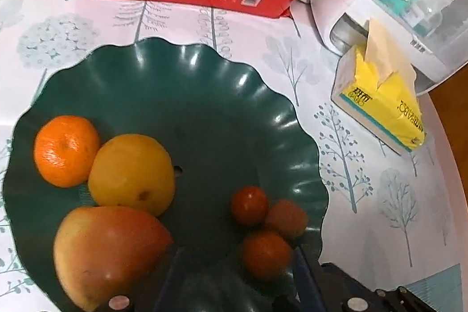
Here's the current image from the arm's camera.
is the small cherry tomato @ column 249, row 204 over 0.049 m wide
no

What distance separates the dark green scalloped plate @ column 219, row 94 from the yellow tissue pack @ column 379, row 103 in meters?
roughly 0.191 m

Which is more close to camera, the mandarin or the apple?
the apple

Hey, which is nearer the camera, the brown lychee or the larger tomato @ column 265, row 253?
the larger tomato

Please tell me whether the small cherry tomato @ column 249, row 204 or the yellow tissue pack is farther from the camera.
the yellow tissue pack

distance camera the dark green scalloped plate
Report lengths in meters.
roughly 0.232 m

